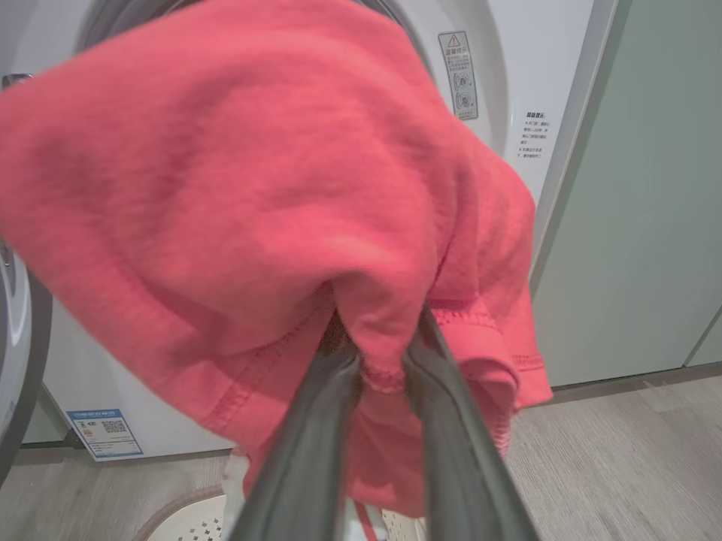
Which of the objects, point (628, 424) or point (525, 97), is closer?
point (525, 97)

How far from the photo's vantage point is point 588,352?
58.9 cm

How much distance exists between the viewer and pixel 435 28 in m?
0.318

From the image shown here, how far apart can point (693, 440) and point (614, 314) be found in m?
0.340

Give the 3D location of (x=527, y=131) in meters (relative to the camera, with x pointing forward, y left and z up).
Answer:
(0.360, -0.171, 0.144)

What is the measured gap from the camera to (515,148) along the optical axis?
0.368 m

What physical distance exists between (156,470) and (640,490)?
0.770m

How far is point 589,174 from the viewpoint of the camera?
40.3 centimetres

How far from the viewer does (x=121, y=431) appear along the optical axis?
545 mm

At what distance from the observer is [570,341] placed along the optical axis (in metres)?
0.564

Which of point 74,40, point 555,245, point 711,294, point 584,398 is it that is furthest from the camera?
point 584,398

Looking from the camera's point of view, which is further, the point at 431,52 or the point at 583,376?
the point at 583,376

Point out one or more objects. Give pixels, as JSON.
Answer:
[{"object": "fabric", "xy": [254, 187]}]

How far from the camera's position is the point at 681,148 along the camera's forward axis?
401mm

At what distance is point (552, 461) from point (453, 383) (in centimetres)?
67.1

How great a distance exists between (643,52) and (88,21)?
50.7cm

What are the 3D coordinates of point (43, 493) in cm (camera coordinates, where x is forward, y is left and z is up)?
(57.6, 47.7, -33.6)

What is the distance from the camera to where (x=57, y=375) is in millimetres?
473
